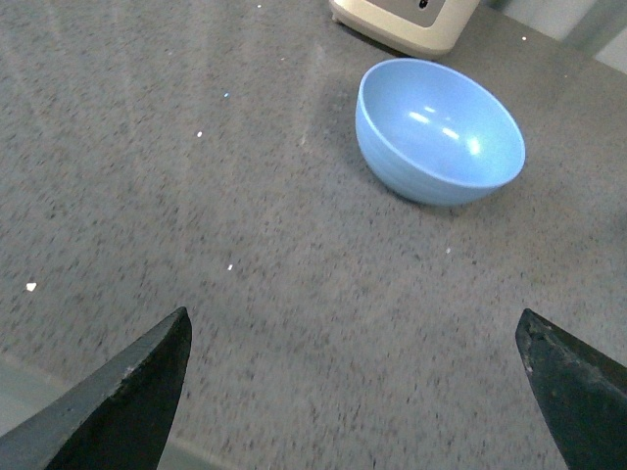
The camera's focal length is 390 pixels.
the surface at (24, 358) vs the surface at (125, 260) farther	The surface at (125, 260)
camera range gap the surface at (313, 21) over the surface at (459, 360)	184mm
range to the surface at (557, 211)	354mm
